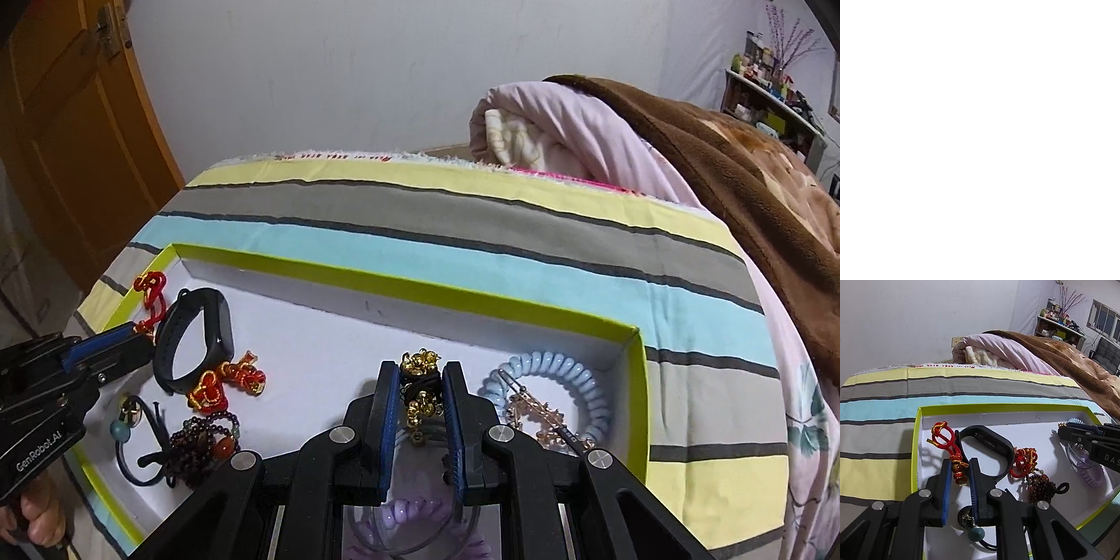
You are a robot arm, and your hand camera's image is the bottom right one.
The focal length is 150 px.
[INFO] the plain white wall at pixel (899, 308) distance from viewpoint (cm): 72
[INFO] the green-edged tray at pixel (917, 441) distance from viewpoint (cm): 12
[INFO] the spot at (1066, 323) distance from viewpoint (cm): 177
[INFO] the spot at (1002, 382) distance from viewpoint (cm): 28
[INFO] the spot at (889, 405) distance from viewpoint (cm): 19
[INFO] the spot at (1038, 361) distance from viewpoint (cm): 48
